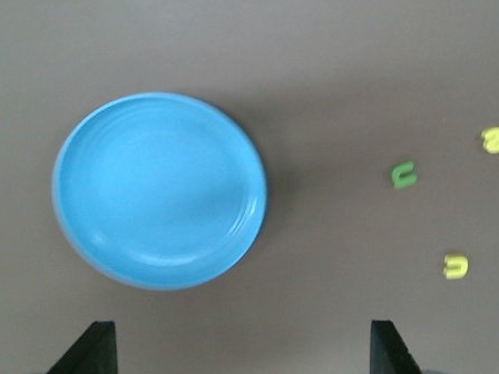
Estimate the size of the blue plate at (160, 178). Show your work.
Physical size ≈ 19.8 cm
Edges: (52, 190), (265, 190)
Apparent size = 265 - 52 = 213 px
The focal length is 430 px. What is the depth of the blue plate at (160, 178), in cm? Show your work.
Distance = focal length * physical size / apparent size = 430 * 19.8 / 213 = 40.0 cm
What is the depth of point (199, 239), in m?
0.442
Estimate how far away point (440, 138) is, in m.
0.439
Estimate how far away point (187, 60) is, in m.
0.399
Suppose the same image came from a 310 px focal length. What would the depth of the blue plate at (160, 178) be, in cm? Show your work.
Distance = focal length * physical size / apparent size = 310 * 19.8 / 213 = 28.8 cm
